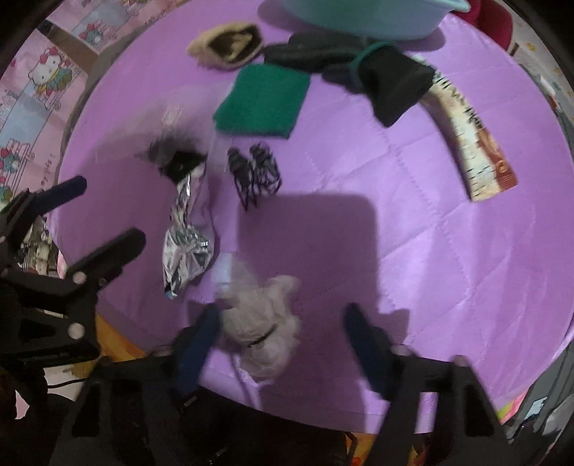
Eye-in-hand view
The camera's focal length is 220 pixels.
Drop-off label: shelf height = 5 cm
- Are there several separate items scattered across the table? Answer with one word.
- Yes
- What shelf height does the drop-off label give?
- 5 cm
- Tell which is farther away: the surface at column 136, row 220 or the purple quilted tabletop at pixel column 413, row 222.
- The surface at column 136, row 220
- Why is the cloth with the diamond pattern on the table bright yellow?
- The diamond-patterned cloth is actually purple, not yellow.
- Would you say the crinkled silver foil packet at pixel column 187, row 247 sits under 7 centimetres away from the camera?
- No
- In the actual world, the purple quilted tabletop at pixel column 413, row 222 is how far from the crinkled silver foil packet at pixel column 187, row 247? A rough figure will do. Say it as you would aloud.
- Fifteen centimetres
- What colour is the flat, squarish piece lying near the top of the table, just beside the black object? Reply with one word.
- Green
